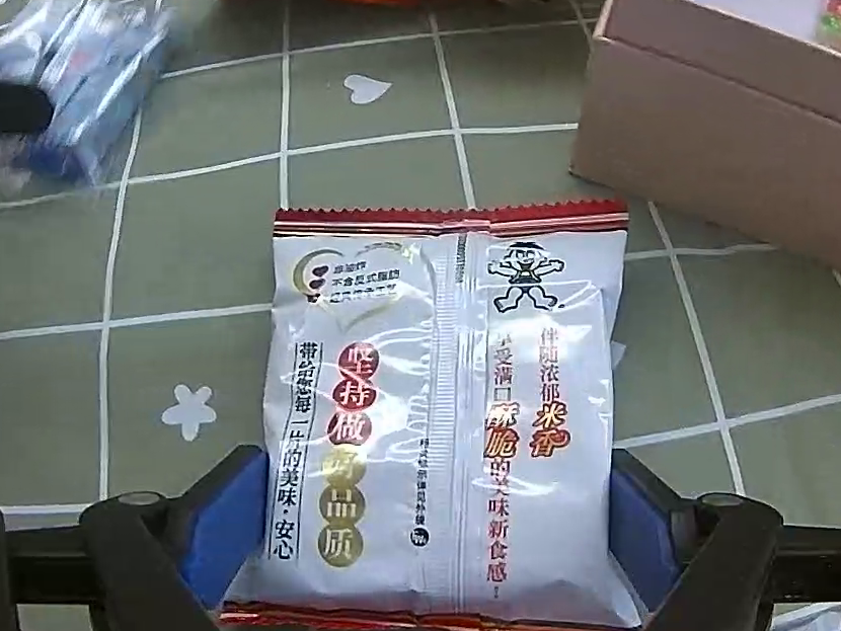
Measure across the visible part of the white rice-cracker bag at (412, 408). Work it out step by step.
True size ≈ 6.6 cm
Opposite edges: (263, 400), (613, 419)
Size in the image = sqrt((613 - 263)^2 + (419 - 400)^2) = 351 px
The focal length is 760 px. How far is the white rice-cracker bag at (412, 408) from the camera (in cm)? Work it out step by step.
Depth = focal length * true size / size in the image = 760 * 6.6 / 351 = 14.3 cm
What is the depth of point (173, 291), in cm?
19.2
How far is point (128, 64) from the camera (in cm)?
21.8
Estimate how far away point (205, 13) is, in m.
0.25
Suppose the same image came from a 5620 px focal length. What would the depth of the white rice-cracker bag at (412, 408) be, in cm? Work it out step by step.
Depth = focal length * true size / size in the image = 5620 * 6.6 / 351 = 105.7 cm
